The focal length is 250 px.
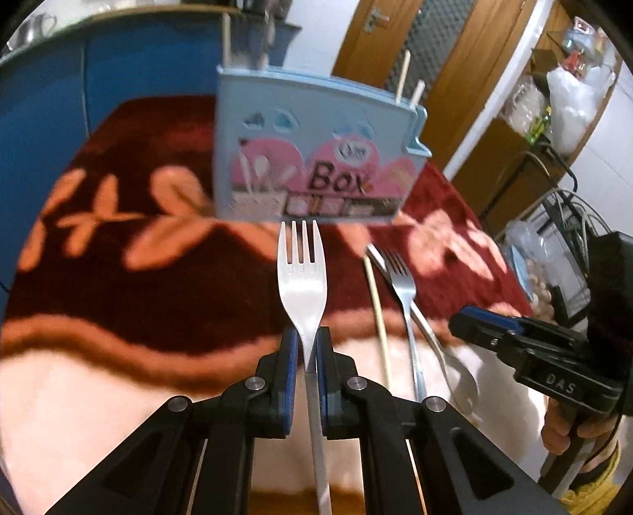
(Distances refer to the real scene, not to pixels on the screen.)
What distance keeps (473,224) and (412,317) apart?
262 mm

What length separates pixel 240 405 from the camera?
0.212 ft

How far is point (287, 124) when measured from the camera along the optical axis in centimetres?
14.6

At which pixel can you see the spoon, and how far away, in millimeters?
[457,377], 159 millimeters

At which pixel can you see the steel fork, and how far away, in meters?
[402,283], 0.191 meters

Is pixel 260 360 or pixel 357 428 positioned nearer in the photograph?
pixel 357 428

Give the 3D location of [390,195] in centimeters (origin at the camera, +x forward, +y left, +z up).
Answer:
(22.8, -7.0, 5.9)

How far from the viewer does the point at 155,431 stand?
0.157ft

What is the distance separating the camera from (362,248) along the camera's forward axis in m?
0.214

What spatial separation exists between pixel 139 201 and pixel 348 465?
0.854 ft

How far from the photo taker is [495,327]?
0.134 meters

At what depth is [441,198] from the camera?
1.121 ft

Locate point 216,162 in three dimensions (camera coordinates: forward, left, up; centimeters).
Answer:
(16.2, 7.0, 6.8)

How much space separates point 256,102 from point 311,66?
146.2 centimetres

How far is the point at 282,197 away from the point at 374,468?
181 millimetres

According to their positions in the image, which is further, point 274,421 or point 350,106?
point 350,106

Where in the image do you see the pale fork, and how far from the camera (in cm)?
[302,283], 13.2 cm

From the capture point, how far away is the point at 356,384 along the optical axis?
77 millimetres

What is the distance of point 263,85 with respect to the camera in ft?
0.404

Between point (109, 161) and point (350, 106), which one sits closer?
point (350, 106)
